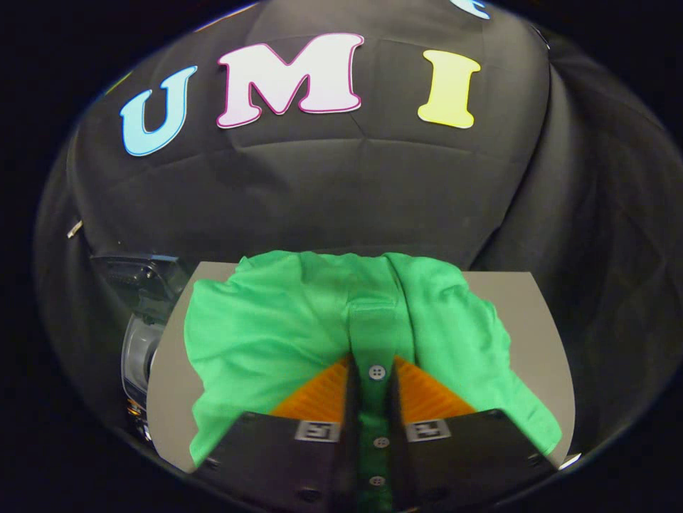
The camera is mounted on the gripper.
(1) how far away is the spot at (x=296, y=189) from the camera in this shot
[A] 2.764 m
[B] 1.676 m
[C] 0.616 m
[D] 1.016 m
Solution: C
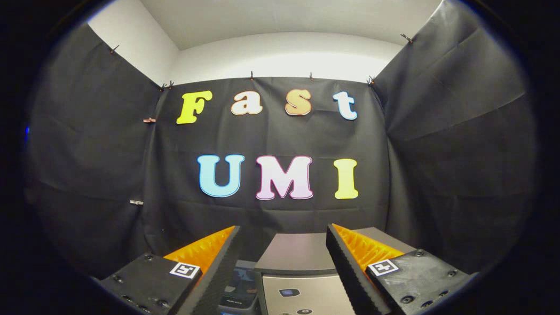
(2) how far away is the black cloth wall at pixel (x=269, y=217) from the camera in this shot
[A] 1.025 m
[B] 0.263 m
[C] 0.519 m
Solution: A
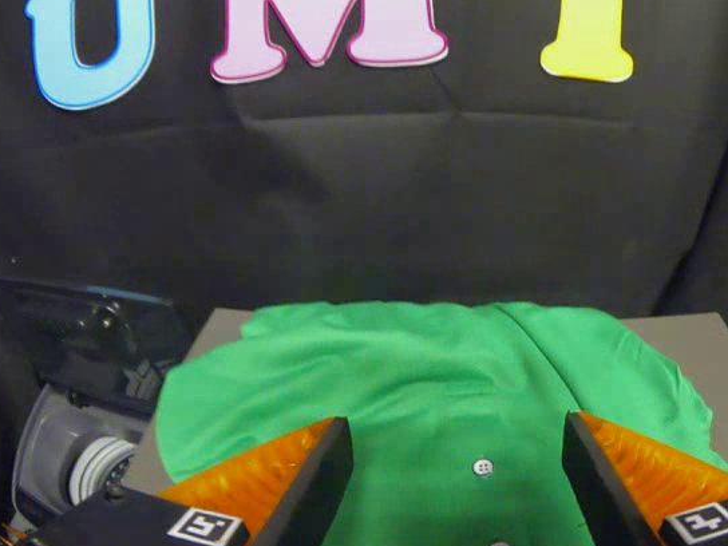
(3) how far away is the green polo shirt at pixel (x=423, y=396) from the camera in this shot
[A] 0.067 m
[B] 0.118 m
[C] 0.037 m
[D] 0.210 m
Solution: D
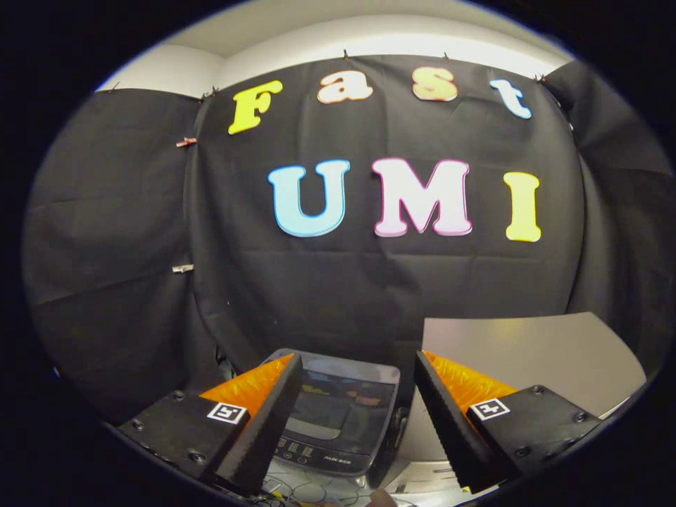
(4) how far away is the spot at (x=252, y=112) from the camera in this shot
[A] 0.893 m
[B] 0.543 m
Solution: A
